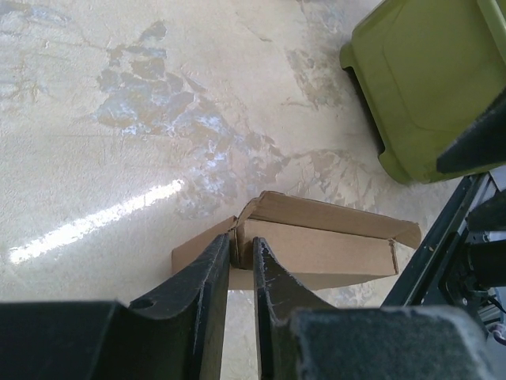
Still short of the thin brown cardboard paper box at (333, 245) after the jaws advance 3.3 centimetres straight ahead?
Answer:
no
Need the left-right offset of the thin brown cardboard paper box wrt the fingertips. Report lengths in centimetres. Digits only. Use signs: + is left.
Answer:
-5.2
